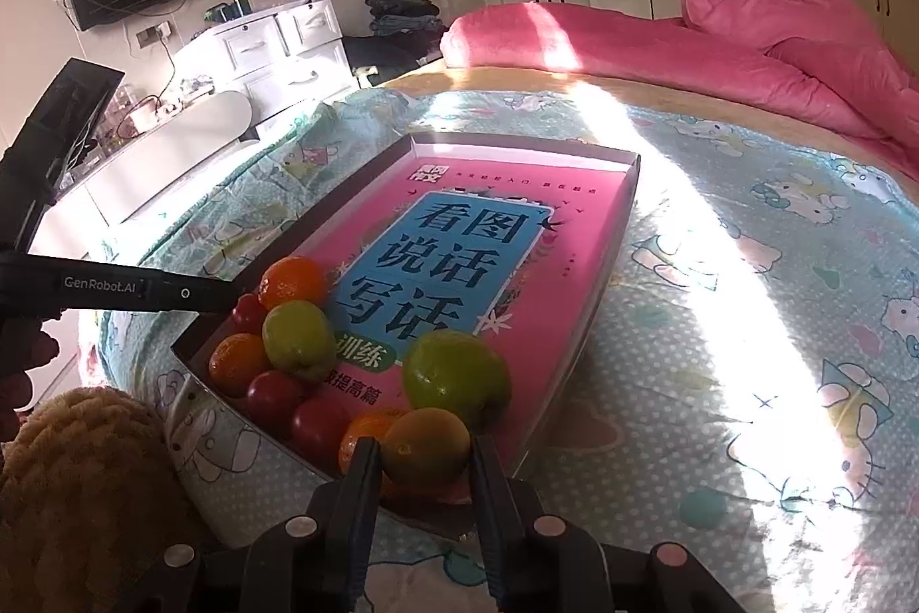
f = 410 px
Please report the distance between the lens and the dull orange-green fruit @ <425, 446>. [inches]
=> The depth is 4.4 in.
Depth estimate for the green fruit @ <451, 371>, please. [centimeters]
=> Approximately 16.1 cm.
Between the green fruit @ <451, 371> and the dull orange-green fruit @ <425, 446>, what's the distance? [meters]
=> ~0.053 m
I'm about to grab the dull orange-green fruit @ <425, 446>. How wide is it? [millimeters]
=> It measures about 26 mm.
